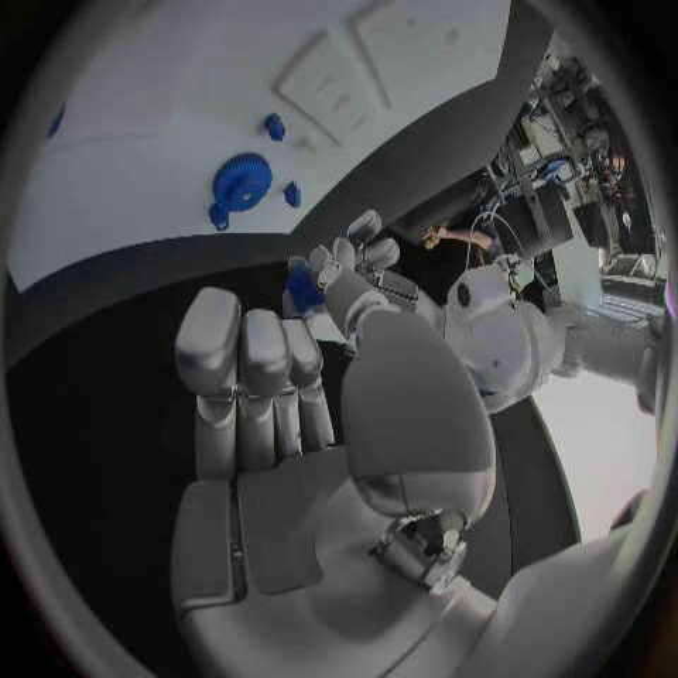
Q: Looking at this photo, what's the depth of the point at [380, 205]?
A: 0.435 m
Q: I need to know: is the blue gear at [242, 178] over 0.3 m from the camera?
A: nope
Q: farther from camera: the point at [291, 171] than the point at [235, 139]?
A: yep
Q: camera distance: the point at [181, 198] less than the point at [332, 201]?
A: yep
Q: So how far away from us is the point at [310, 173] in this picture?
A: 0.206 m
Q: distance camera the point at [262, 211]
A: 0.226 m
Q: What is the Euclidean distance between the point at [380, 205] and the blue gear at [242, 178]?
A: 0.389 m
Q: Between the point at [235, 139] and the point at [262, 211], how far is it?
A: 0.116 m
